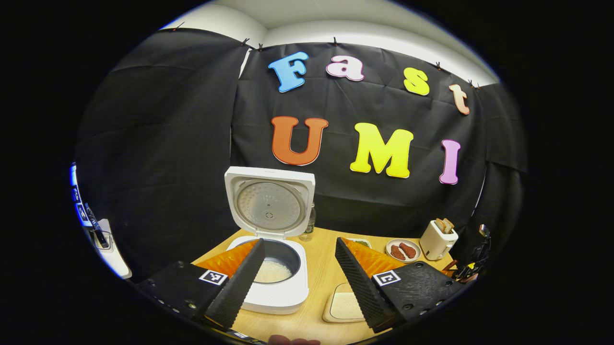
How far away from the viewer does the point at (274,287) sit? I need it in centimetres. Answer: 25.9 centimetres
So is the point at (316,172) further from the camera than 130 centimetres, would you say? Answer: nope
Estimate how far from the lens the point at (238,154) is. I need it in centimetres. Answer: 91.6 centimetres
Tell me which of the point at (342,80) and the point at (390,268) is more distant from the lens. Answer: the point at (342,80)
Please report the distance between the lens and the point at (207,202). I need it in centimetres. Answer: 78.0 centimetres
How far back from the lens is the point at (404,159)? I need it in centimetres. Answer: 73.2 centimetres
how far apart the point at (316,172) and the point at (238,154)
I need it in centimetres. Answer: 51.7 centimetres
